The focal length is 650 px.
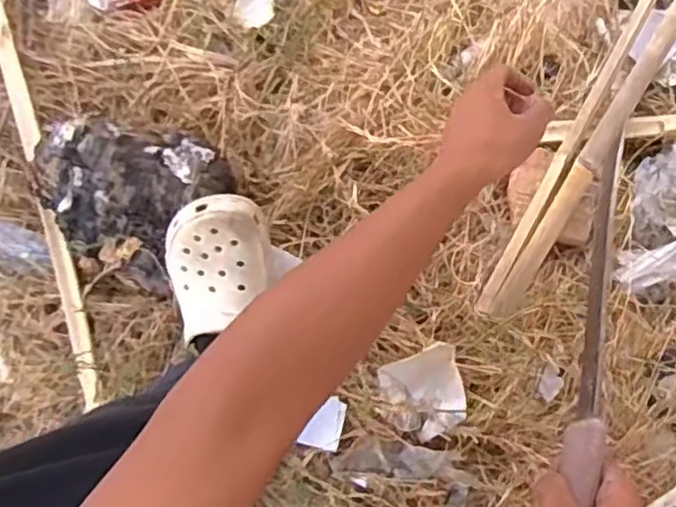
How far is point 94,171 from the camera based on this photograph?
788mm

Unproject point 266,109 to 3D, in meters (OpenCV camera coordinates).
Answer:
(-0.077, -0.173, 0.821)

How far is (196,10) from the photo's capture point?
890mm

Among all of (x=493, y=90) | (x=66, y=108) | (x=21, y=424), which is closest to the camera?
(x=493, y=90)

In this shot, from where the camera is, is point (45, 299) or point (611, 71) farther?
point (45, 299)

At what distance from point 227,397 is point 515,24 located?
592 mm

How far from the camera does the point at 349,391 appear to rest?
74.1 centimetres

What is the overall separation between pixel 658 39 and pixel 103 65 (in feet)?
2.257

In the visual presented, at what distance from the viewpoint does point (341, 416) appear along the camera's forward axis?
736mm

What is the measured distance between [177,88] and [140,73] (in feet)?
0.180

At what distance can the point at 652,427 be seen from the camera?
2.153 ft

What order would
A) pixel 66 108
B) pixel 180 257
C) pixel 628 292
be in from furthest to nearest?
pixel 66 108 > pixel 180 257 > pixel 628 292

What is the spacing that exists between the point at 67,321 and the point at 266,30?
41.8cm

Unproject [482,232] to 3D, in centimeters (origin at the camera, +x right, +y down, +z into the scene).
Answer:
(16.9, -2.4, 73.7)

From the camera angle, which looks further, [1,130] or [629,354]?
[1,130]

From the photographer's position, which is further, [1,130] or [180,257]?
[1,130]

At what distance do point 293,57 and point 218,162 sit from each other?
0.167 m

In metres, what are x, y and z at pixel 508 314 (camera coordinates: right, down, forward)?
(0.177, 0.064, 0.651)

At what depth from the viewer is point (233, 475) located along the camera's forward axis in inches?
13.25

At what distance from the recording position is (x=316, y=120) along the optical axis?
811 millimetres

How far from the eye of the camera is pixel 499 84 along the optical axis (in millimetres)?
513

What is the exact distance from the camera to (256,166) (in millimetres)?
816

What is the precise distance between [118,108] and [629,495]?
0.746 m
